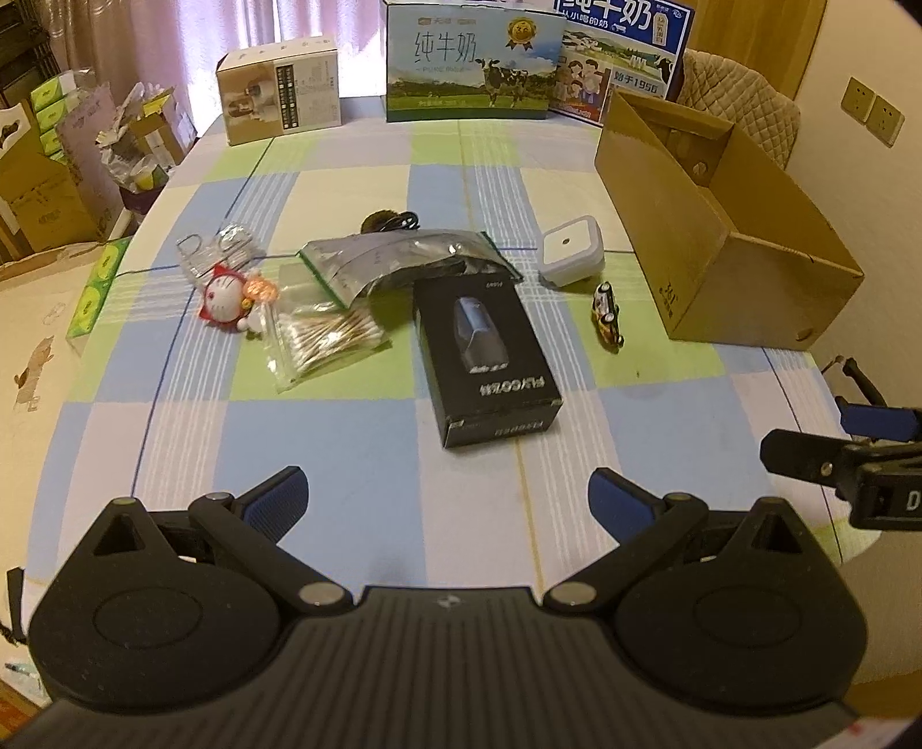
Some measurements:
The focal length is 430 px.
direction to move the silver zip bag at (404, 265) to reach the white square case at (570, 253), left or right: right
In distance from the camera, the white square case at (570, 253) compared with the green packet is closer.
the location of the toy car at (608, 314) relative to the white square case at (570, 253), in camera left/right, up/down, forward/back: 0.02 m to the right, 0.06 m down and 0.03 m back
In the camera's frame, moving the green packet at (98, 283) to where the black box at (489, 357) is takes 0.70 m to the right, 0.15 m down and 0.32 m back.
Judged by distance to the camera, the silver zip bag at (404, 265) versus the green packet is closer.
